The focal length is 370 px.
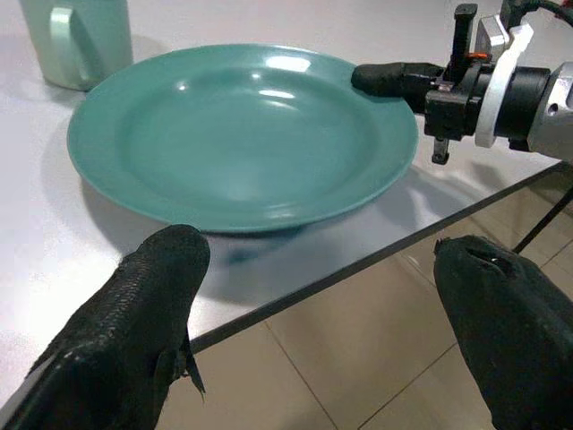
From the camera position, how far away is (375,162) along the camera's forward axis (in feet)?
0.773

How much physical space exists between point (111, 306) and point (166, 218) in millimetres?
115

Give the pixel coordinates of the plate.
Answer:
[242,134]

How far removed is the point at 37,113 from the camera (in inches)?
10.59

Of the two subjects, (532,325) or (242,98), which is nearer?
(532,325)

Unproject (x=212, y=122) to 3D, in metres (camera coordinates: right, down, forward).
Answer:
(-0.058, -0.069, 0.276)

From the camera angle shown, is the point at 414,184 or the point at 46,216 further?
the point at 414,184

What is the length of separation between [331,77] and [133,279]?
26.8 centimetres

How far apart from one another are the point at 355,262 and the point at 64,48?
246mm

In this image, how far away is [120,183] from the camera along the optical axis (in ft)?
0.653

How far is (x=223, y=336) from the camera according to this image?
0.188m

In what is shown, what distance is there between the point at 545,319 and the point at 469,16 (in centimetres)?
21.9

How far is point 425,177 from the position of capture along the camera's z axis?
0.297 m

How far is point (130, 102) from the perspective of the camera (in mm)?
254

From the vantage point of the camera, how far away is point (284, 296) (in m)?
0.200

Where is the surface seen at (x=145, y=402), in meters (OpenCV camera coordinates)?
(-0.026, 0.034, 0.066)

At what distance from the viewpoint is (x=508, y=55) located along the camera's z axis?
22.4 cm

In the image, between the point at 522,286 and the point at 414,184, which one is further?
the point at 414,184
